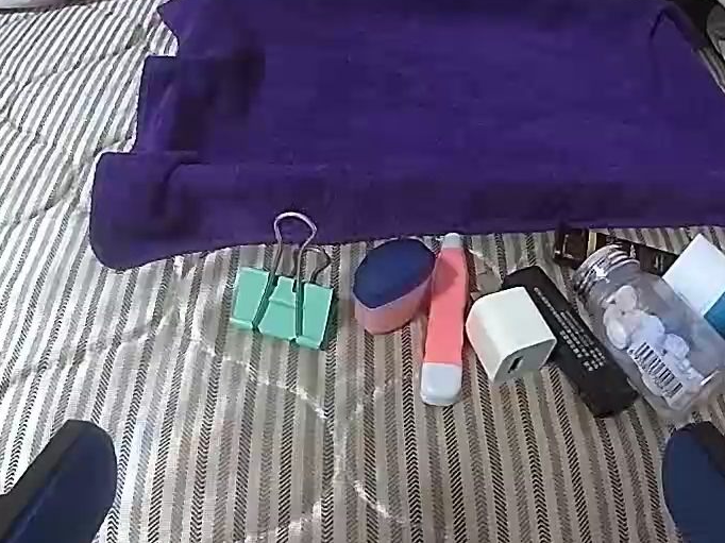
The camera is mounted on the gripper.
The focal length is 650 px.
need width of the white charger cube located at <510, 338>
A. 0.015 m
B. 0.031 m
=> B
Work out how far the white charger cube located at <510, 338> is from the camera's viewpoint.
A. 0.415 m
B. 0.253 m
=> B
